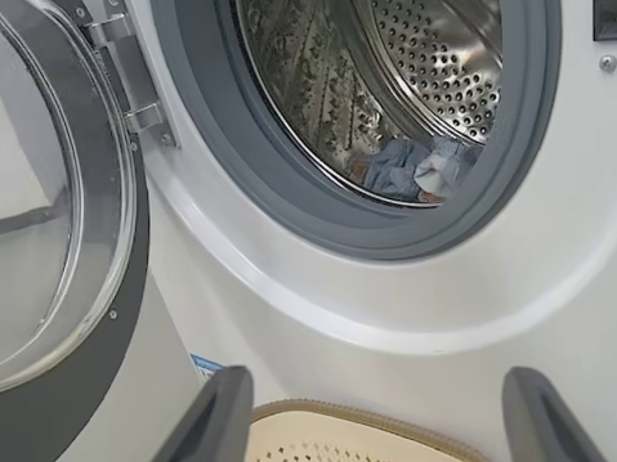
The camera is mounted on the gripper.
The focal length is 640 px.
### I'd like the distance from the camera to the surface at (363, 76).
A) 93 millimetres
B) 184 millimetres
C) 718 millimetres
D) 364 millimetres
C)

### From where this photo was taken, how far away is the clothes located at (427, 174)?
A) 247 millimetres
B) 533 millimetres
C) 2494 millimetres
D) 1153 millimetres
B)

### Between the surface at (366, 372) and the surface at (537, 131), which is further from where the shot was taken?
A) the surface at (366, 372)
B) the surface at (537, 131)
A)

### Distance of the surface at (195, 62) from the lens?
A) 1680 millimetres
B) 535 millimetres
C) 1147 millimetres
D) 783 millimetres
B)

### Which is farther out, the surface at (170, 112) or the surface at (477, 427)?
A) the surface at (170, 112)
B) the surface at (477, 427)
A)

